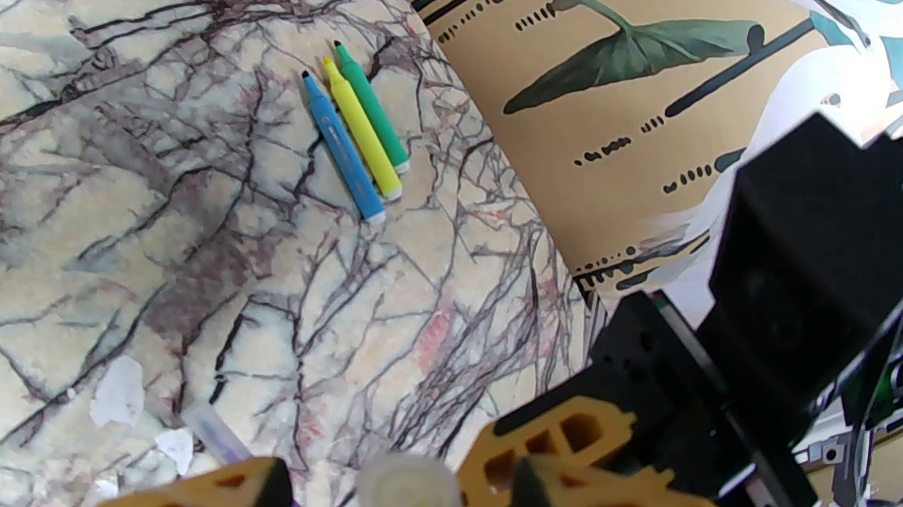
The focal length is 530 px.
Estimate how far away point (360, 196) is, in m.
0.367
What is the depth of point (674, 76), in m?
0.553
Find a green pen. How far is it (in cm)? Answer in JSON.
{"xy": [351, 69], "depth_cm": 40.5}
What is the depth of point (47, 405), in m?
0.165
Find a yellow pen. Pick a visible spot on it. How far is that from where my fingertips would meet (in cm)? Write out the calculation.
Where the fingertips would meet: at (376, 462), depth ≈ 9.2 cm
Yellow pen: at (368, 144), depth ≈ 39.0 cm
Ahead = object depth − fingertip depth = 39.0 − 9.2 = 29.8 cm
Right of the fingertips ≈ -2.1 cm
Down from the fingertips ≈ -10.4 cm
Straight-line distance = √(ahead² + right² + down²) = √(29.8² + (-2.1)² + (-10.4)²) = 31.6 cm
